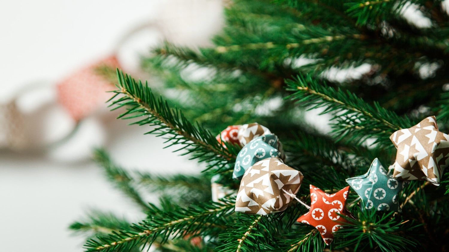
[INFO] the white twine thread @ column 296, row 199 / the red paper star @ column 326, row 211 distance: 1.9 centimeters
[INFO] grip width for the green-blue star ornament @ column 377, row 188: 3.1 centimeters
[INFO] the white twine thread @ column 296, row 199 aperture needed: 0.1 centimeters
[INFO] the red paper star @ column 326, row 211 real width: 2.7 centimeters
